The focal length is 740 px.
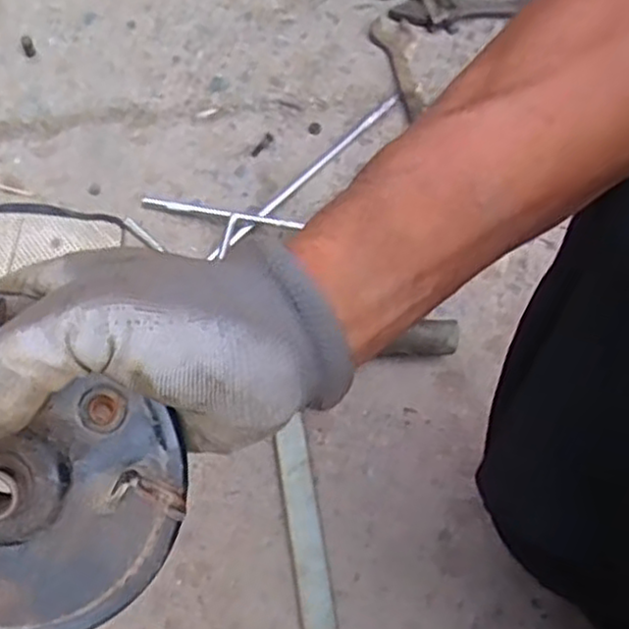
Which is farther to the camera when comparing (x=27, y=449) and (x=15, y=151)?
(x=15, y=151)

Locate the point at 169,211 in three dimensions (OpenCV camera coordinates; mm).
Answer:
(-146, -96, 727)

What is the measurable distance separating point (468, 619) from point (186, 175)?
19.35 inches

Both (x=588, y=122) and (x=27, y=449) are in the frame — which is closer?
(x=27, y=449)

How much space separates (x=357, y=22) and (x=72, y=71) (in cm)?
31.5

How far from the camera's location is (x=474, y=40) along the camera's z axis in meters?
0.877

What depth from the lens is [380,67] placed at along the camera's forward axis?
33.53 inches

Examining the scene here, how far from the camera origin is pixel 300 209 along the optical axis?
2.473ft

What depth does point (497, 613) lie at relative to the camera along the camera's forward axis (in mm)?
606

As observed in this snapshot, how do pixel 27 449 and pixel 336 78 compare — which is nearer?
pixel 27 449

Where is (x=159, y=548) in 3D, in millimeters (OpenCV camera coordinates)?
(-56, 84, 248)

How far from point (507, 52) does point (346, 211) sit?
9.2cm

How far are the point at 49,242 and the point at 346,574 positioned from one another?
41.1 centimetres

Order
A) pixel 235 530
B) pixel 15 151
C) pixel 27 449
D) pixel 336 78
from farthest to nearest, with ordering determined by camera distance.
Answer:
pixel 336 78, pixel 15 151, pixel 235 530, pixel 27 449

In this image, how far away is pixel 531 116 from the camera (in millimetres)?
284

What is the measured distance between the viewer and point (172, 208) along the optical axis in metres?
0.729

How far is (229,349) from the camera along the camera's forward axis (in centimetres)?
22.2

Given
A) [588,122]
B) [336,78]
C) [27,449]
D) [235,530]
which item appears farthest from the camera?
[336,78]

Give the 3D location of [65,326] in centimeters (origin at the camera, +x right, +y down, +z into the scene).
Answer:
(-7.2, 0.4, 20.5)

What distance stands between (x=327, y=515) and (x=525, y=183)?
16.44 inches

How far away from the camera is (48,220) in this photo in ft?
2.308

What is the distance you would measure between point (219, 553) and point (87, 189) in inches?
14.96

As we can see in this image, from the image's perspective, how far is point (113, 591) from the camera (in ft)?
0.805
